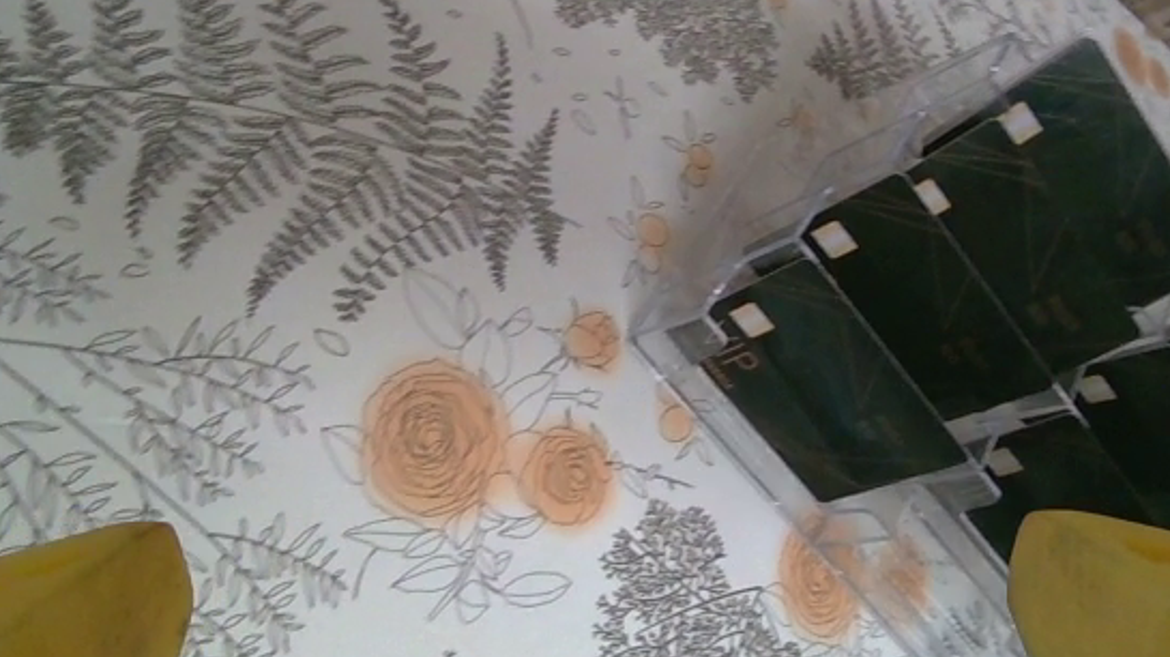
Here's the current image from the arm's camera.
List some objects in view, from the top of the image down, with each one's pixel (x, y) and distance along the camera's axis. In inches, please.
1. dark green card: [992, 202]; 9.3 in
2. dark green card: [894, 260]; 9.4 in
3. dark green card: [799, 363]; 9.8 in
4. dark green card: [1057, 462]; 10.2 in

